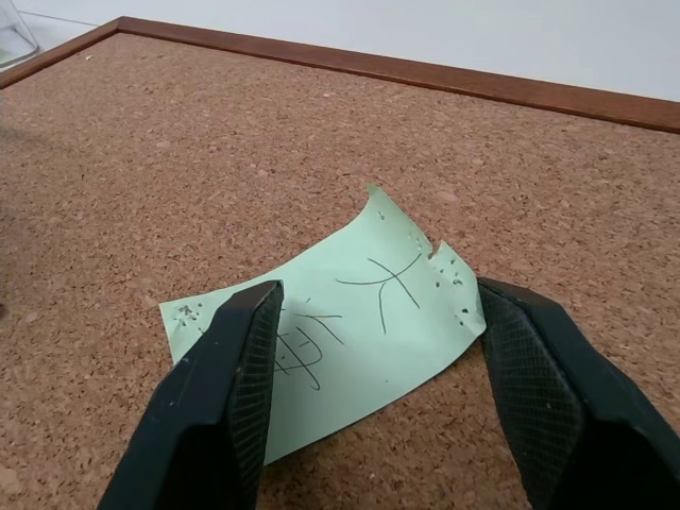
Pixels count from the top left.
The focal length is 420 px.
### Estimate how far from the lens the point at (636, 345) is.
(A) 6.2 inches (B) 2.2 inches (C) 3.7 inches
C

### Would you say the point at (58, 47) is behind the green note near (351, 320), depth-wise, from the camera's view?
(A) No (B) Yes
B

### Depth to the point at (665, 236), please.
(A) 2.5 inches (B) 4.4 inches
B

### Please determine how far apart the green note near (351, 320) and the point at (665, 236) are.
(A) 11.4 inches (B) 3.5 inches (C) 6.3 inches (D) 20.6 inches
B

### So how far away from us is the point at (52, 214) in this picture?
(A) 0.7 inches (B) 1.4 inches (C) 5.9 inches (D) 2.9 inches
C

